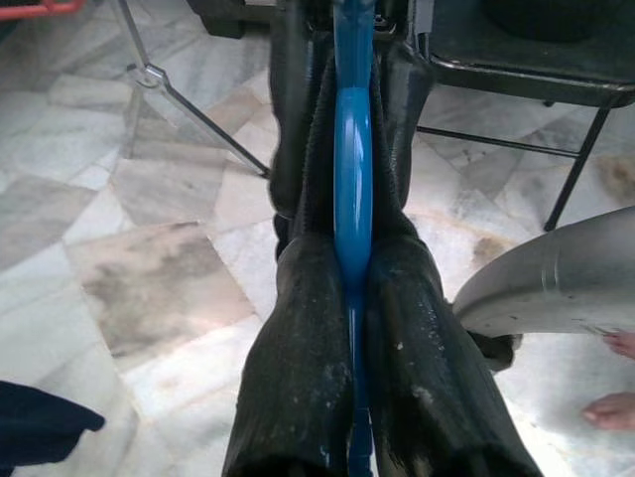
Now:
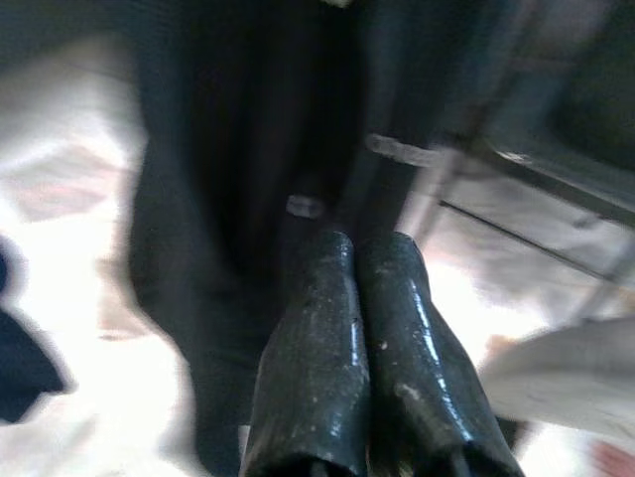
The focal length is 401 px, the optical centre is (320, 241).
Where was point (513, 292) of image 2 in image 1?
[488, 193]
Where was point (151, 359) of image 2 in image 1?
[168, 362]
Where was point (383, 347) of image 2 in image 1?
on the gripper
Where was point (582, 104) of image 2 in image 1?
out of view
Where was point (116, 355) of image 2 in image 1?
[136, 368]
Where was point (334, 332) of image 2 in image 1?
on the gripper
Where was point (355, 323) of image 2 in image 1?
on the gripper
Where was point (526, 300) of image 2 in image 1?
[502, 197]
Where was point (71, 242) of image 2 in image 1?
[57, 278]
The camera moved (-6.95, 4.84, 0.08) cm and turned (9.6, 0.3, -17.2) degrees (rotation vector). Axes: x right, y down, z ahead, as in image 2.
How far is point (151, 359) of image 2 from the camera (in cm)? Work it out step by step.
Same point in image 1: (168, 362)
Lens distortion: small
Without the rotation = (168, 362) rotated by (-9.6, -0.3, 17.2) degrees = (116, 384)
Shift in x = 116 - 151 = -35 px
Pixels from centre = 116 - 320 = -204 px
Depth = (focal length · move right - pixels from centre · move ahead) / shift = (401 · (-6.95) - (-204) · 0.08) / (-35) = (-2786.95 - (-16.32)) / (-35) = -2770.63 / (-35) = 79.2 cm
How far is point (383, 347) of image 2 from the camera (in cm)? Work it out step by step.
Same point in image 1: it moves with the camera, so can't triangulate
Depth ≈ 5.8 cm
